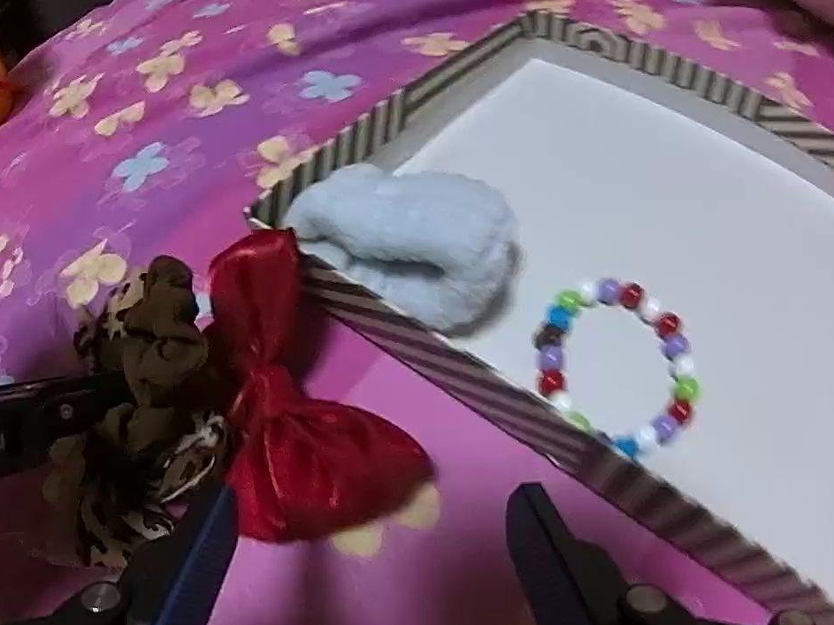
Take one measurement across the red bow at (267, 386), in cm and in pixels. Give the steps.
True size ≈ 9.5 cm
Endpoints: (211, 296), (356, 528)
Size in pixels = √((356 − 211)² + (528 − 296)²) = 274 px
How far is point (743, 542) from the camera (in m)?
0.109
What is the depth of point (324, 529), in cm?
16.6
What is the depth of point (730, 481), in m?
0.150
